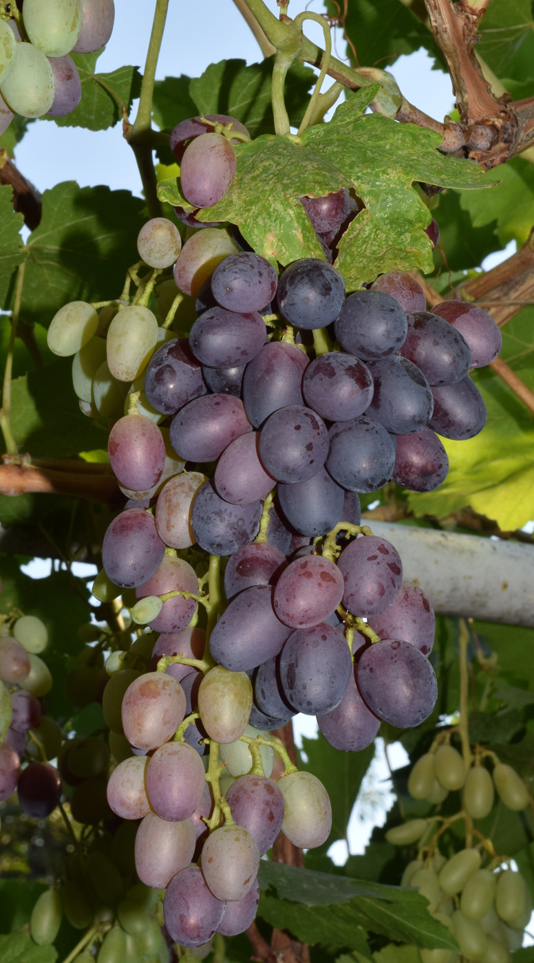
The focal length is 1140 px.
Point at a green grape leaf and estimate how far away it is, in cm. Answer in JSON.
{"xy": [332, 172], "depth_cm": 34.0}
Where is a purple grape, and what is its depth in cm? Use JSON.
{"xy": [248, 631], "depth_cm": 31.7}
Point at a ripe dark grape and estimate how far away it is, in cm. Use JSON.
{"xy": [397, 683], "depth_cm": 31.8}
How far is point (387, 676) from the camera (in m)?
0.320
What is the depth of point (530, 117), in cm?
42.5
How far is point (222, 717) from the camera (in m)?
0.323
